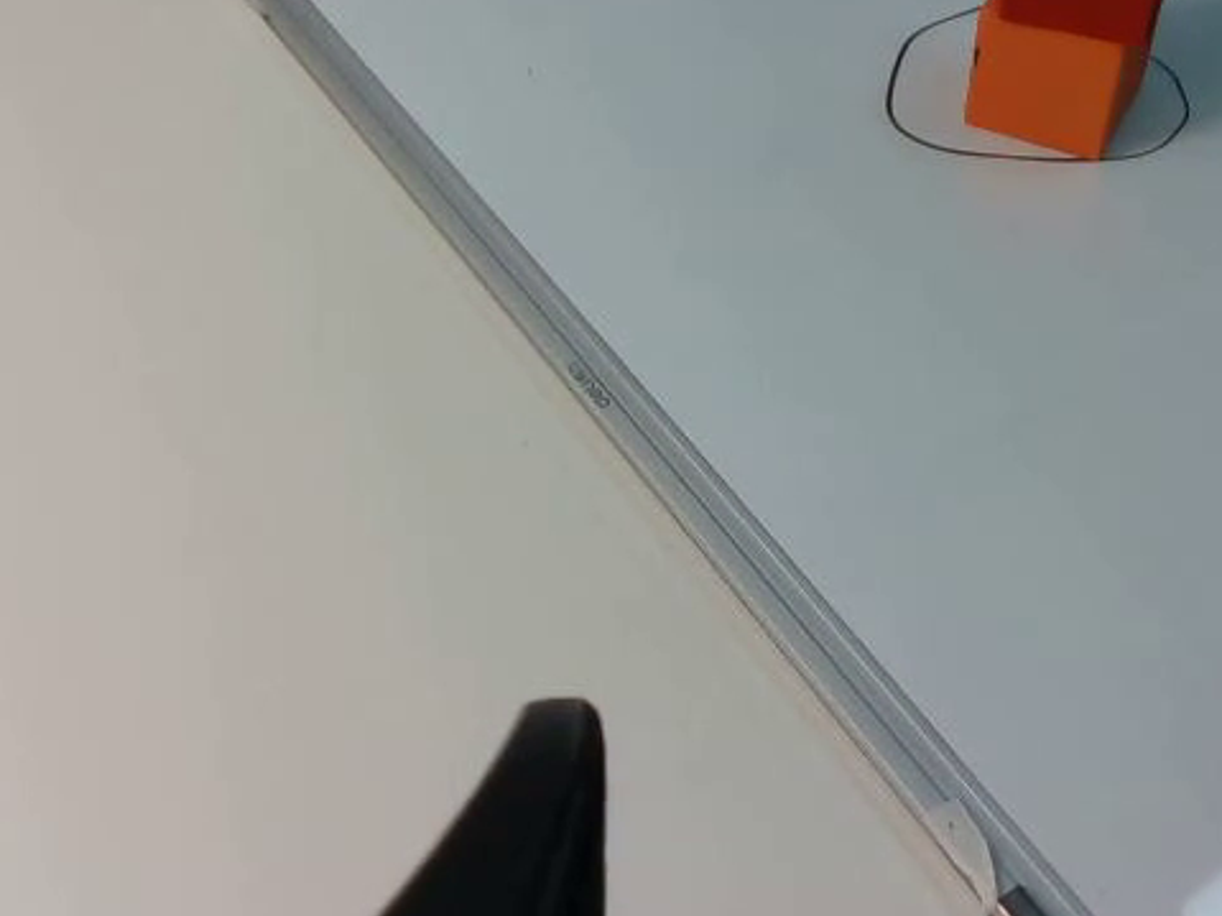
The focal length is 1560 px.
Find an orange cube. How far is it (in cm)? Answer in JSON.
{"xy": [1047, 88], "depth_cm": 53.5}
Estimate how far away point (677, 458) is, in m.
0.481
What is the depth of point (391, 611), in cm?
45.3
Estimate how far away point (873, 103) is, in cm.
57.9
